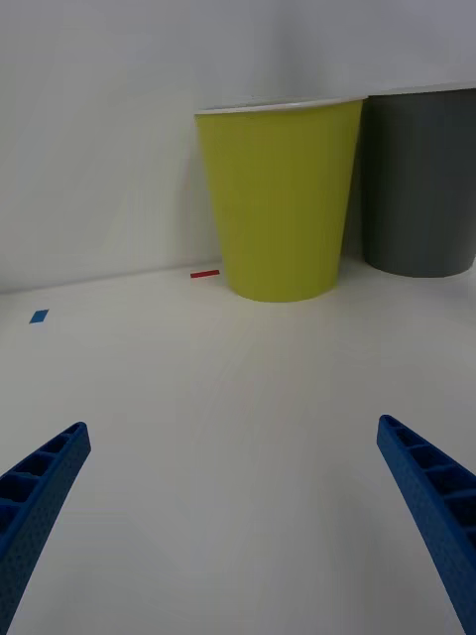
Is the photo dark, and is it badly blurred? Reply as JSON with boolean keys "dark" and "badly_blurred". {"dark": false, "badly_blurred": false}
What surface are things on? A plain white surface
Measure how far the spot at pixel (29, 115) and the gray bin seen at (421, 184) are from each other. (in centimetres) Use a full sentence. The straight-line distance between the spot at pixel (29, 115) and the gray bin seen at (421, 184) is 51.1 cm.
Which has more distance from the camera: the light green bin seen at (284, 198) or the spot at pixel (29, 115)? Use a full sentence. Out of the spot at pixel (29, 115) and the light green bin seen at (284, 198), the one further from the camera is the spot at pixel (29, 115).
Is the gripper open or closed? The gripper is open.
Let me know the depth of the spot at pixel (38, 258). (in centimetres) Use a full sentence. Relative to the camera, the spot at pixel (38, 258) sits at a depth of 60.6 cm.
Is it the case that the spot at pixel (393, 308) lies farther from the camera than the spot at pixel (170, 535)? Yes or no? Yes
